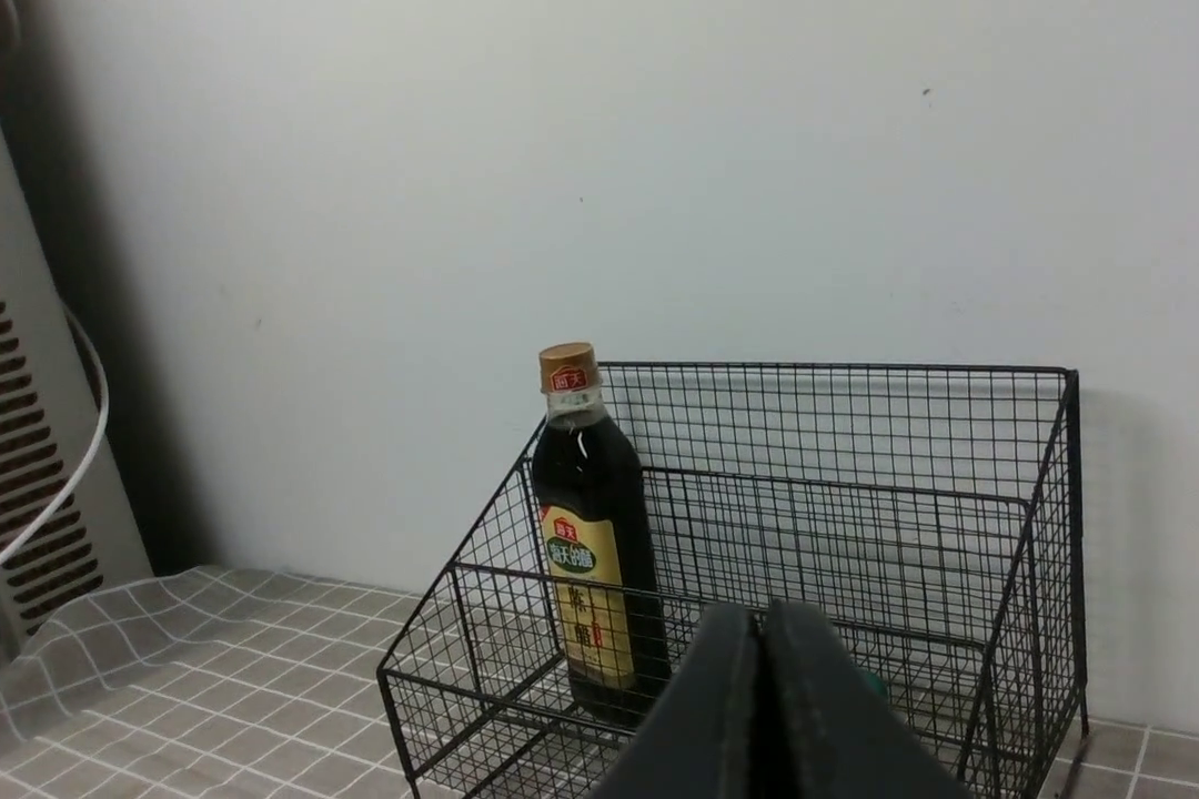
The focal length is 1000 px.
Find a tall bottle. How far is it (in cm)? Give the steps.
Position in the image: (586, 469)
Edges: (544, 544), (648, 525)
Size in the image = sqrt((648 - 544)**2 + (544 - 525)**2) = 106 px
Physical size ~ 6.4 cm
Distance from the camera = focal length * physical size / size in the image = 1000 * 6.4 / 106 = 60.4 cm
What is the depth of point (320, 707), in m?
0.723
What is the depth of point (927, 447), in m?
0.588
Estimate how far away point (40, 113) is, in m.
0.869
